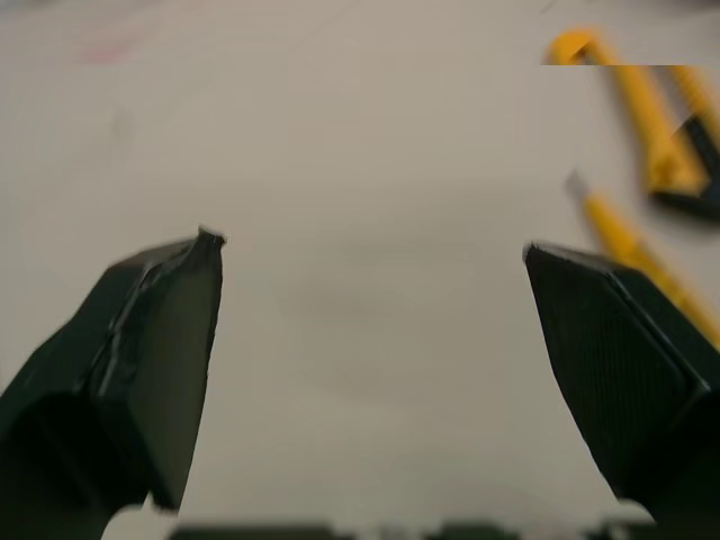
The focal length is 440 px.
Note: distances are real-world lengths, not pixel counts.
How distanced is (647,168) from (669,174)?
1.1cm

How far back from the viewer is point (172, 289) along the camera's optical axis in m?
0.067

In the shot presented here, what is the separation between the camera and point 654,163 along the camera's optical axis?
20.2cm

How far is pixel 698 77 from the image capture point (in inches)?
8.73

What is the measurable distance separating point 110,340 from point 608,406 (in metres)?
0.074

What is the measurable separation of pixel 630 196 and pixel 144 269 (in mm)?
207

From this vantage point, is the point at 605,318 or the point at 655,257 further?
the point at 655,257

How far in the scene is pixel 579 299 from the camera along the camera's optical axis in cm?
7.6

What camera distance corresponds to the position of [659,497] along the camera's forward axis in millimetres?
62

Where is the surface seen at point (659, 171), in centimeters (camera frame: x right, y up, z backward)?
(13.6, 4.5, -19.8)

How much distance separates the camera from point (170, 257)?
73 millimetres

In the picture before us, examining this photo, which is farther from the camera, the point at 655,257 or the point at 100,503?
the point at 655,257

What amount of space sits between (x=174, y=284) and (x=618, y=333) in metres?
0.068

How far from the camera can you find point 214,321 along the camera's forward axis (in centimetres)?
9.3

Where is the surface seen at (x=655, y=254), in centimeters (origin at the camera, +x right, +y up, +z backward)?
(12.2, 0.6, -18.1)

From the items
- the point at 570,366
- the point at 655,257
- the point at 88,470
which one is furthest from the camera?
the point at 655,257

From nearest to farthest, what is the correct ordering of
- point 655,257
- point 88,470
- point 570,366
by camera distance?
point 88,470 < point 570,366 < point 655,257

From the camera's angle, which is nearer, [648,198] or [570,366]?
[570,366]

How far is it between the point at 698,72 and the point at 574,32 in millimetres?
78

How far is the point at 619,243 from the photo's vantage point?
18.8cm

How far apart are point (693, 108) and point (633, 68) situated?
0.143 feet

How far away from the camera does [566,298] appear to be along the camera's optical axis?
0.082m

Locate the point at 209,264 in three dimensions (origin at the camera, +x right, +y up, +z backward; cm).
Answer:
(-3.0, 0.1, -8.9)
